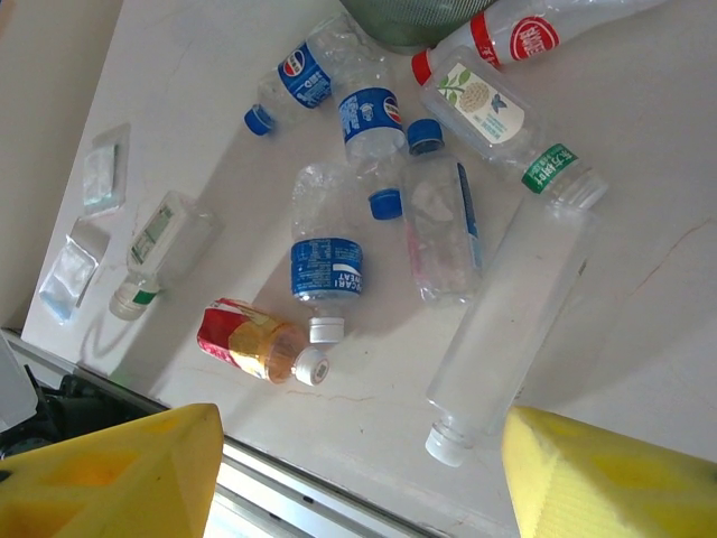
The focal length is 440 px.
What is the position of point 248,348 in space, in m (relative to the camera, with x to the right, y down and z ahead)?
(-0.098, 0.071, 0.398)

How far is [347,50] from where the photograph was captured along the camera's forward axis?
0.416m

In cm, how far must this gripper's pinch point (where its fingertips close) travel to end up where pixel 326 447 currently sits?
34.3

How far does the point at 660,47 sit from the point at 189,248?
489 millimetres

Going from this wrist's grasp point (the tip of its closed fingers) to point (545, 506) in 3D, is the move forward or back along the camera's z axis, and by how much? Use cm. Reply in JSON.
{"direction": "back", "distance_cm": 1.9}

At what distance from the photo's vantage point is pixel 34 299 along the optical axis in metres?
0.677

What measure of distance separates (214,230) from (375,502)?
345 millimetres

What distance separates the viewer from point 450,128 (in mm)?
361

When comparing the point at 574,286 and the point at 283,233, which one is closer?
the point at 574,286

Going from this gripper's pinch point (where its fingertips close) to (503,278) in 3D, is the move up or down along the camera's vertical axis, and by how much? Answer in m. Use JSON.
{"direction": "up", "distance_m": 0.027}

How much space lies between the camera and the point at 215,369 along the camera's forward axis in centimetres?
48.6

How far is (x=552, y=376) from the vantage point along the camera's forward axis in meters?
0.334

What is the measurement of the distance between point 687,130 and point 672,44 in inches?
2.90

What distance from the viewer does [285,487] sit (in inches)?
16.83

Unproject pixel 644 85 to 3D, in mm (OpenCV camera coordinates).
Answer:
(227, -144, 343)

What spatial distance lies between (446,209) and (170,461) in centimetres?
30.4

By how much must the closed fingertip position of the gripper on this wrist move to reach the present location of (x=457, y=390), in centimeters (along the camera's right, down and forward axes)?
(7.0, 5.2, 21.7)

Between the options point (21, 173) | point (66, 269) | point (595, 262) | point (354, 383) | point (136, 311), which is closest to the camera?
point (595, 262)

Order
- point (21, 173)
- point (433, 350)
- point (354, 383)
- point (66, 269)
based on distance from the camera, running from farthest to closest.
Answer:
point (21, 173)
point (66, 269)
point (354, 383)
point (433, 350)

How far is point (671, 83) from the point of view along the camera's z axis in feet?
1.098

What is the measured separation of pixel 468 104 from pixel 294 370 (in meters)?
0.266

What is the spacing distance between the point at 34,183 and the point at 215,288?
17.50 inches

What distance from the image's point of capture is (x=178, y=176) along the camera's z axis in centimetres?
57.8

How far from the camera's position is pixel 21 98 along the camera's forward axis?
67.6cm

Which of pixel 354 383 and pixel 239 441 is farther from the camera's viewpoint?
pixel 239 441

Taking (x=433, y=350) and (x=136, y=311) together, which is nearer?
(x=433, y=350)

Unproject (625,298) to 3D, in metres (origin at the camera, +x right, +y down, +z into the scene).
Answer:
(0.199, 0.022, 0.322)
